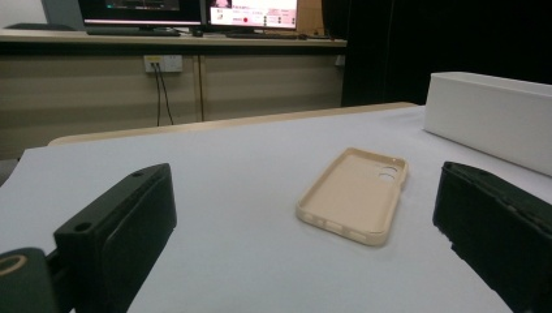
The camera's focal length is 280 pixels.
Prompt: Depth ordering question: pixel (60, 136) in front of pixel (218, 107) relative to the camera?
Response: Yes.

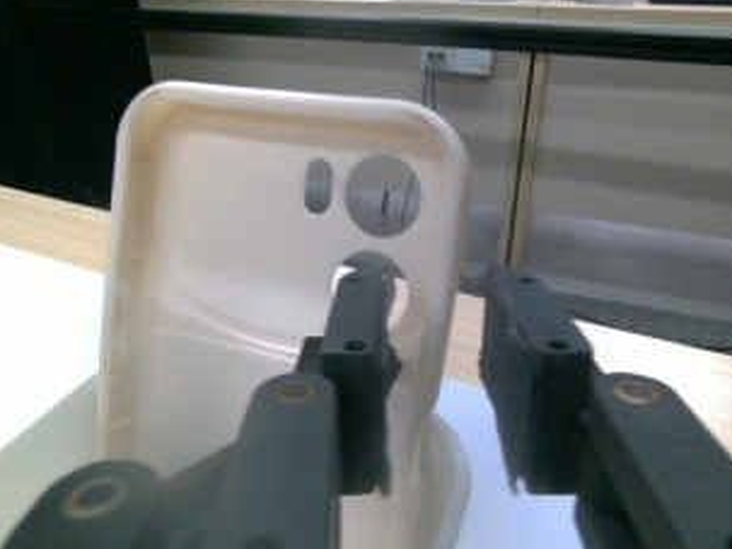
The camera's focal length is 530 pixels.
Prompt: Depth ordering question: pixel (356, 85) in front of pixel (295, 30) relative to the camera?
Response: No.

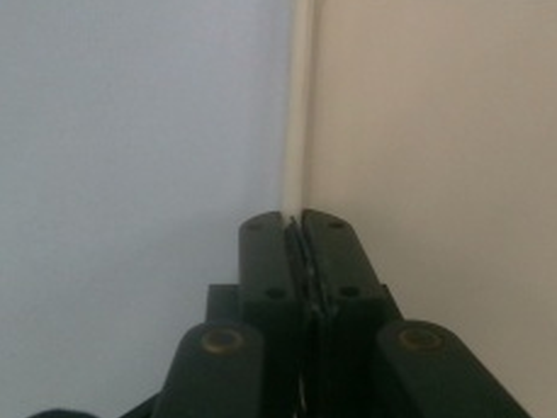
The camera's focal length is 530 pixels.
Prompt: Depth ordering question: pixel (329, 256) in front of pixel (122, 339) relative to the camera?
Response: Yes.

